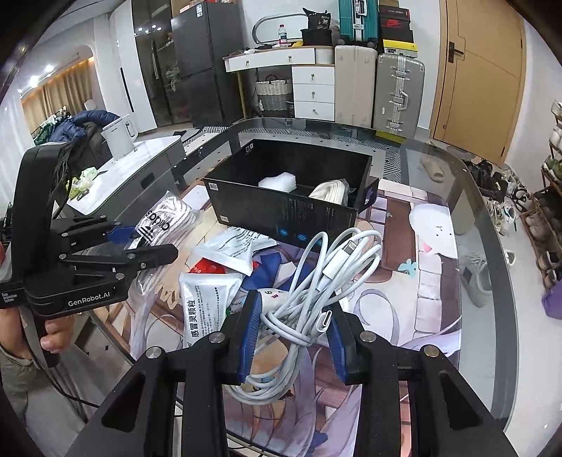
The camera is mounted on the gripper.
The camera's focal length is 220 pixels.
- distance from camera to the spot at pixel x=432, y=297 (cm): 19.1
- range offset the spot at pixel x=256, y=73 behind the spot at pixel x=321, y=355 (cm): 154.9
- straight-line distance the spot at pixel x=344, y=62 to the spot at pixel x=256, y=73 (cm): 108.5
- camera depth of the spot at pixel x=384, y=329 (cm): 17.6
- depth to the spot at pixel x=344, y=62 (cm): 108.6
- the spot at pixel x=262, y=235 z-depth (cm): 24.5
